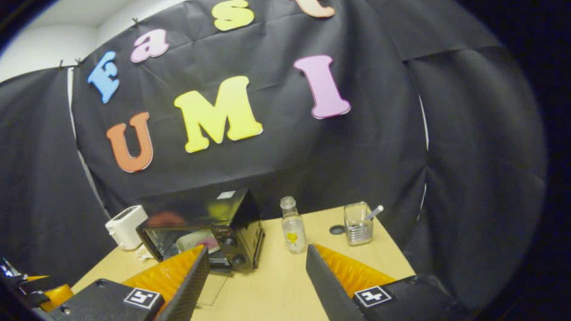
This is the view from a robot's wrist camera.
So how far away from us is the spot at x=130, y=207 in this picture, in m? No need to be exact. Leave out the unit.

0.79

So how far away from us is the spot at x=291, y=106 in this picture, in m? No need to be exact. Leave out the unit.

0.75

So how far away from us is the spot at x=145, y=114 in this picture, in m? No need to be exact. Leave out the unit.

0.72

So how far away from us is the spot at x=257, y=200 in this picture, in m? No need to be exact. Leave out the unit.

0.82

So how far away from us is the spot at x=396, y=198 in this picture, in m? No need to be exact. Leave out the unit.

0.83

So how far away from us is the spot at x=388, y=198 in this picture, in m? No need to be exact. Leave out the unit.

0.83

